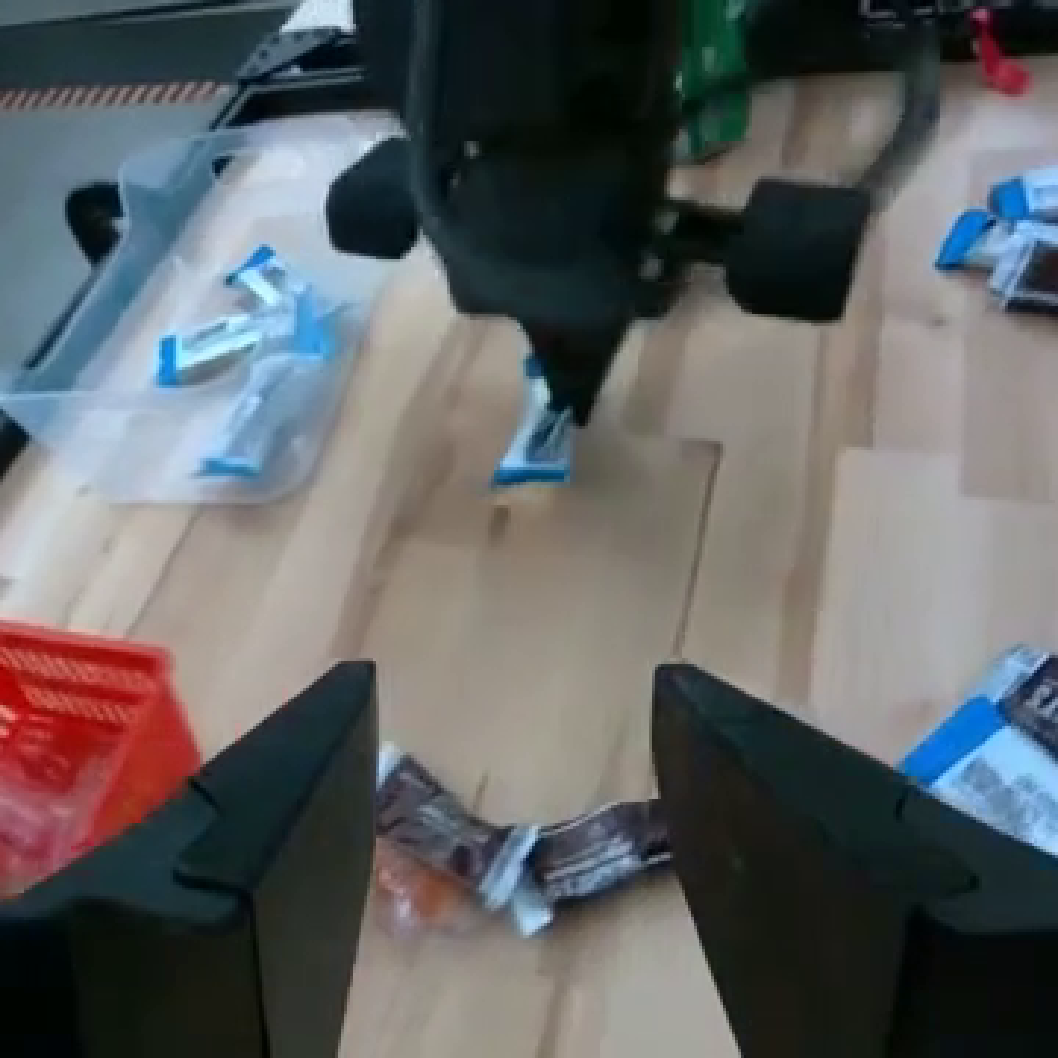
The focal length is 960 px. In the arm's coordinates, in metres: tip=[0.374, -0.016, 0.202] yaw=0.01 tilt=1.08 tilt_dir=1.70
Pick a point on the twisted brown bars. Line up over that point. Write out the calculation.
Twisted brown bars: at (495, 853)
Spot straight below the gripper: below the picture
Gap right in the picture ≈ -0.033 m
Gap up in the picture ≈ 0.061 m
Picture right, in the arm's axes = (cos(yaw), sin(yaw)) = (cos(0.01), sin(0.01)) = (1.000, 0.010)
Picture up, in the arm's axes = (-sin(yaw), cos(yaw)) = (-0.010, 1.000)
Move = gap right × picture right + gap up × picture up = -0.033 × (1.000, 0.010) + 0.061 × (-0.010, 1.000) = (-0.034, 0.061) m
New position = tip + move = (0.374, -0.016) + (-0.034, 0.061) = (0.340, 0.045) m
Distance to move = √((-0.034)² + 0.061²) = 0.070 m
Lined up to begin with (within 0.02 m)? 0.070 ≥ 0.02, so no
